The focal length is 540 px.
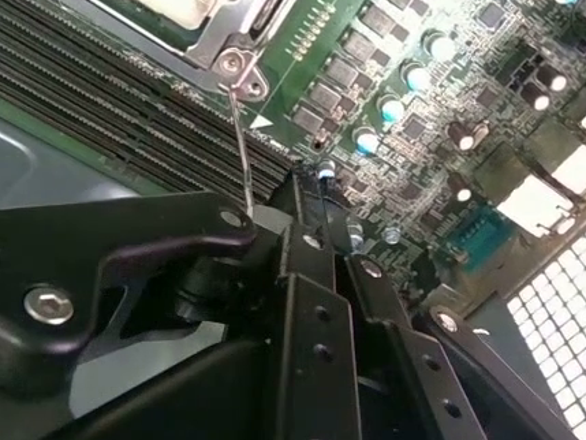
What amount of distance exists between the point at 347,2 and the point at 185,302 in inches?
4.92

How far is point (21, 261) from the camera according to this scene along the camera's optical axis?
72mm

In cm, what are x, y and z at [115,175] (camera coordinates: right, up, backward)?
(-7.1, 1.8, -21.4)

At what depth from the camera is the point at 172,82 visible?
0.196 metres

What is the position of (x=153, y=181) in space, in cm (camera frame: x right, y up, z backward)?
(-5.6, 1.6, -21.6)

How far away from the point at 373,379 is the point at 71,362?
0.052 metres

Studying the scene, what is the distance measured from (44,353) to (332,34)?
0.155m

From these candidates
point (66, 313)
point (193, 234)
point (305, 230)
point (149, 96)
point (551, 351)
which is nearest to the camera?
point (66, 313)

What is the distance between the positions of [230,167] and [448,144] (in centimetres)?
8.5

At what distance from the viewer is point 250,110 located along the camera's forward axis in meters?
0.202

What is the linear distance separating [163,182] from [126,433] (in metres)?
0.164

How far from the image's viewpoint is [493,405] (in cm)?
10.1

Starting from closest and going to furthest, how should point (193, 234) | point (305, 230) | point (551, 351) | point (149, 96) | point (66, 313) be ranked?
point (66, 313)
point (193, 234)
point (305, 230)
point (551, 351)
point (149, 96)

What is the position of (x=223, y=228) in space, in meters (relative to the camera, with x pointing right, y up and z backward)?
(-0.014, -0.002, -0.106)

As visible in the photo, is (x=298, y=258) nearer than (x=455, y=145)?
Yes

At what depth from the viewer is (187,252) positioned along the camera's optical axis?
0.099m

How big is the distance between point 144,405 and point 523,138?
7.29 inches

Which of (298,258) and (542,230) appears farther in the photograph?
(542,230)

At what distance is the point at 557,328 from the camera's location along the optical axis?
18.0 centimetres

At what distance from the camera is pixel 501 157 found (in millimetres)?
208

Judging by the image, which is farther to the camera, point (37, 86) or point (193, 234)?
point (37, 86)

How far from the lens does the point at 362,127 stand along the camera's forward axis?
206 millimetres

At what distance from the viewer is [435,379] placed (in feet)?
0.291
